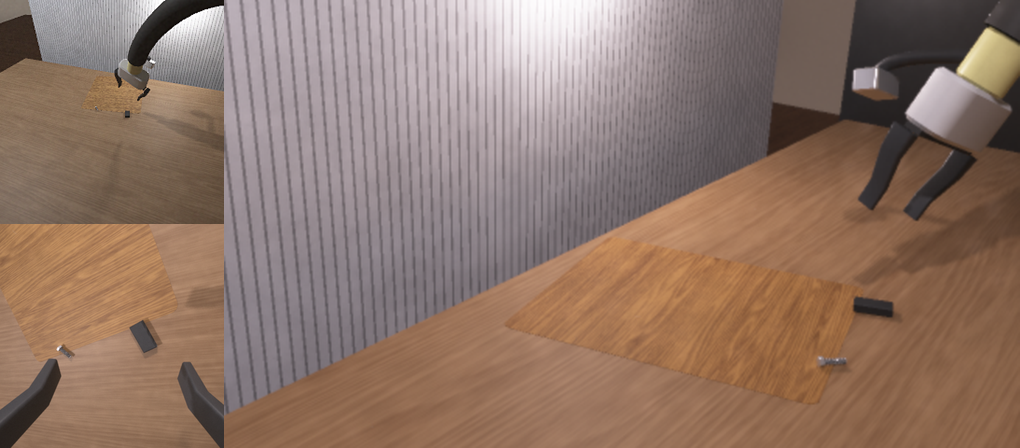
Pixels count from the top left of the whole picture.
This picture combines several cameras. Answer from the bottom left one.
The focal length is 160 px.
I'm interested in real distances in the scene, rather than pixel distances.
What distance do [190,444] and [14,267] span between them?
390 mm

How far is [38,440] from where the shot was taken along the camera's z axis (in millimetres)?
373

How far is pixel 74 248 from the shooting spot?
223 millimetres

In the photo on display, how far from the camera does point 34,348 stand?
30.1 cm

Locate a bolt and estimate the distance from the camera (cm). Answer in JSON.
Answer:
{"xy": [64, 351], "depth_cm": 26.8}

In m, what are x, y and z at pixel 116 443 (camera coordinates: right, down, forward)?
(0.009, 0.192, 0.286)

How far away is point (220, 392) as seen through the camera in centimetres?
19.6

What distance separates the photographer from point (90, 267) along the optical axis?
221 millimetres

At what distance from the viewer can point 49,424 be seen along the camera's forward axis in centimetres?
34.3

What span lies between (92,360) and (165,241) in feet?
0.632

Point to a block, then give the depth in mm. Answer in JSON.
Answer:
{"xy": [143, 336], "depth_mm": 206}

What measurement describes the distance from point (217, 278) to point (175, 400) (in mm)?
166

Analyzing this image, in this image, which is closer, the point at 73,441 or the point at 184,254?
the point at 184,254

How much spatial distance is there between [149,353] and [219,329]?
90 mm

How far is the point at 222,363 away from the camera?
0.187m

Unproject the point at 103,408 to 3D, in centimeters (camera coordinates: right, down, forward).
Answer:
(-1.4, 12.5, 27.7)

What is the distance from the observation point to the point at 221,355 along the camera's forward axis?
185 mm
